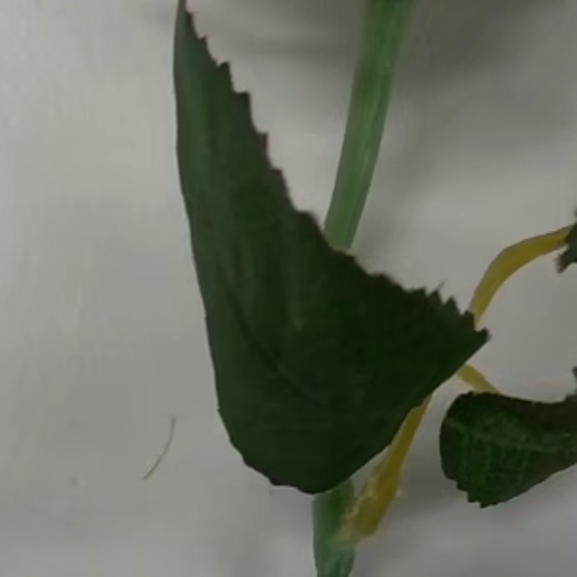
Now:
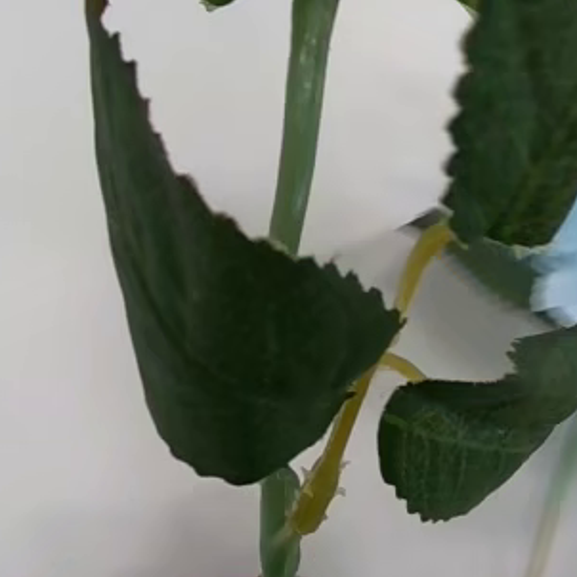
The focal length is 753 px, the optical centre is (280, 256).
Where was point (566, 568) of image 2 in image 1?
out of view
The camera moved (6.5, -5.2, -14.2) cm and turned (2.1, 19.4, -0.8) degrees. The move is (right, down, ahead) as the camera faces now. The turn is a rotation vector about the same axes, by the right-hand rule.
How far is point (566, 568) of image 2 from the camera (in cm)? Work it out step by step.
Match in image 1: out of view, so can't triangulate
Depth ~ 34.0 cm
